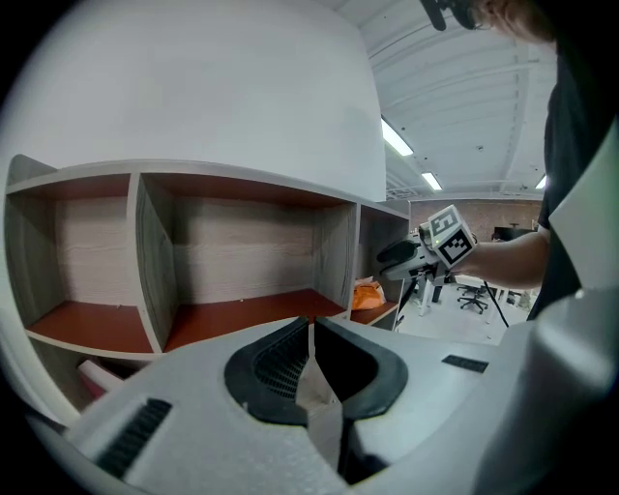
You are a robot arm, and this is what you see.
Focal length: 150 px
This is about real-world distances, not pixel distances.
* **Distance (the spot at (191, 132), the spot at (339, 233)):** 348 millimetres.
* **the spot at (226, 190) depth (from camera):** 196 millimetres.
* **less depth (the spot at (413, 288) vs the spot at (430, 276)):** The spot at (430, 276).
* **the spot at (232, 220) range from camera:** 262 millimetres.
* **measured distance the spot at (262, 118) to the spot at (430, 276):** 497 millimetres.
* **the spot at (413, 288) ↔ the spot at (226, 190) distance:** 1239 millimetres.
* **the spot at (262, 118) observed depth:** 253 millimetres.
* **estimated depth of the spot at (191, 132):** 187 millimetres.
